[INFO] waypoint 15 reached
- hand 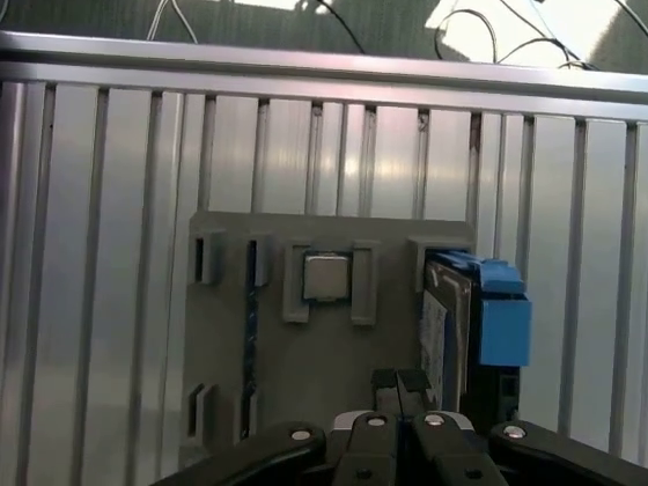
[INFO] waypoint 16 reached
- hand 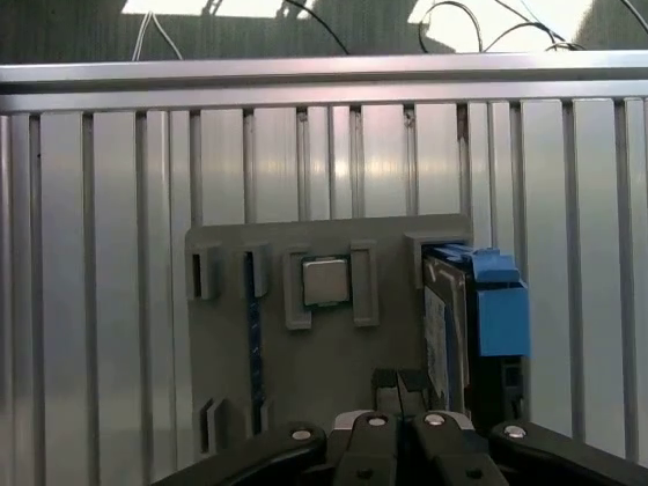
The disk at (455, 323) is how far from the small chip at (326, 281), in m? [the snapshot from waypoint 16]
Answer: 0.14
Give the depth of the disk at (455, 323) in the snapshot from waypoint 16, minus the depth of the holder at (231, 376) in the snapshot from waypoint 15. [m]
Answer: -0.13
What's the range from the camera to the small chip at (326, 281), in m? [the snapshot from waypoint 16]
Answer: 0.32
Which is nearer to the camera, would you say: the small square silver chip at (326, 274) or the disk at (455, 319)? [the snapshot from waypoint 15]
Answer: disk
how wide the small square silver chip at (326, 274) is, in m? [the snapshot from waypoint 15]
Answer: 0.03
